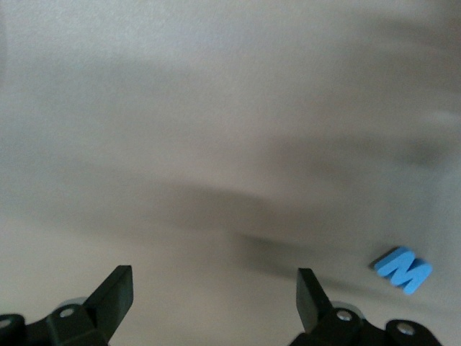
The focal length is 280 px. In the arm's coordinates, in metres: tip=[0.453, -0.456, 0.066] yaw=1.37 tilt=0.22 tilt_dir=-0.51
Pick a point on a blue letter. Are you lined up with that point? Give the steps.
Blue letter: pixel (407, 272)
Going straight down, the gripper lands at: (226, 223)
Gap right in the picture ~ 0.151 m
Gap up in the picture ~ -0.038 m
Picture right, in the arm's axes = (cos(yaw), sin(yaw)) = (cos(1.37), sin(1.37)) = (0.199, 0.980)
Picture up, in the arm's axes = (-sin(yaw), cos(yaw)) = (-0.980, 0.199)
Move = gap right * picture right + gap up * picture up = 0.151 * (0.199, 0.980) + (-0.038) * (-0.980, 0.199) = (0.067, 0.140) m
Goal = tip + move = (0.453, -0.456) + (0.067, 0.140) = (0.520, -0.316) m
Distance to move = sqrt(0.067**2 + 0.140**2) = 0.155 m
Lined up (within 0.02 m)? 0.155 >= 0.02, so no
